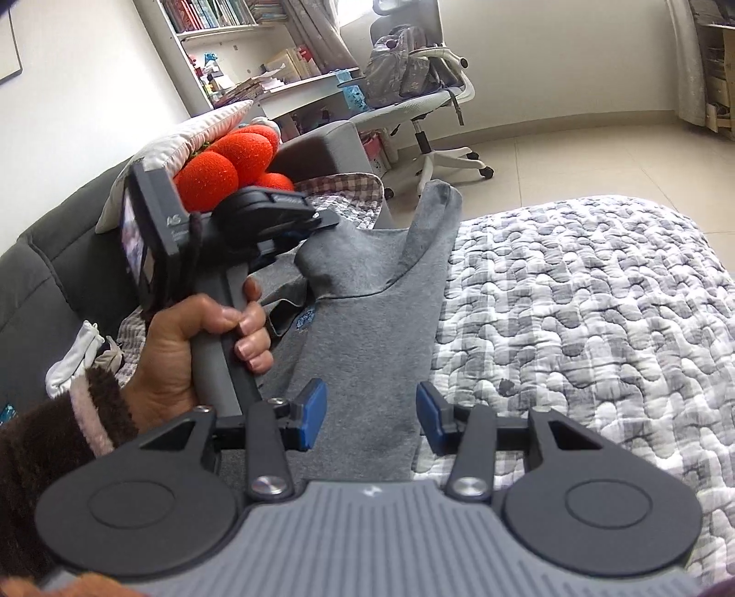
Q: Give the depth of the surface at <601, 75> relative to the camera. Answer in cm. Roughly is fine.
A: Approximately 134 cm.
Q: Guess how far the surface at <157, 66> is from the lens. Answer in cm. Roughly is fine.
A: I'd estimate 103 cm.
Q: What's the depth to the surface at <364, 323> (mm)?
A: 287 mm.
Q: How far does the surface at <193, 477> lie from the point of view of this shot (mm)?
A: The surface at <193, 477> sits about 56 mm away.
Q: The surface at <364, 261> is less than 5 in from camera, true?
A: no
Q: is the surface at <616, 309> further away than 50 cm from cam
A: no
